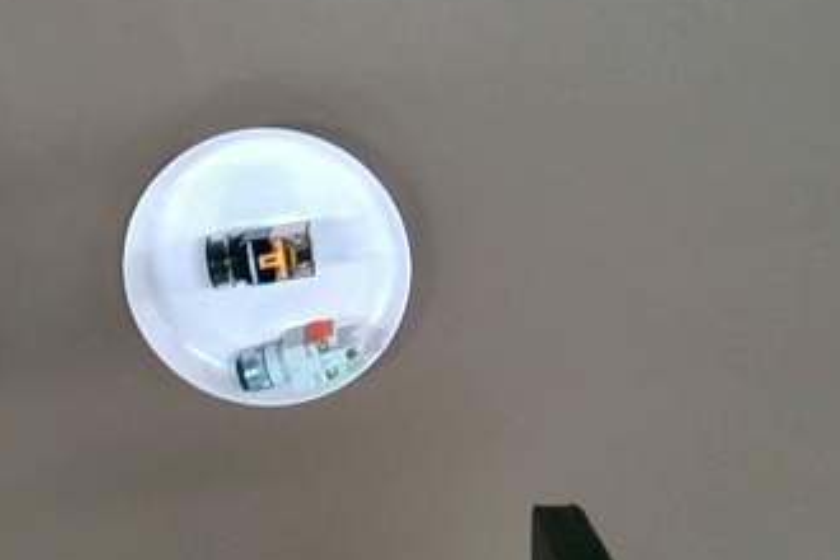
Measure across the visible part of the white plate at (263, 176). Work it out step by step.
Real span ≈ 18.2 cm
Edge pixels: (140, 331), (393, 204)
Span in the image = √((393 − 140)² + (331 − 204)²) = 283 px
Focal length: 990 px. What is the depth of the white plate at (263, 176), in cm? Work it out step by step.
Depth = focal length × real span / span in the image = 990 × 18.2 / 283 = 63.7 cm
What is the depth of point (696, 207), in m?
0.627
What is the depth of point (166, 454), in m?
0.677
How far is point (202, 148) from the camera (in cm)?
61.8
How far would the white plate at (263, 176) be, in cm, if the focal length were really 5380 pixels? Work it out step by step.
Depth = focal length × real span / span in the image = 5380 × 18.2 / 283 = 346.0 cm
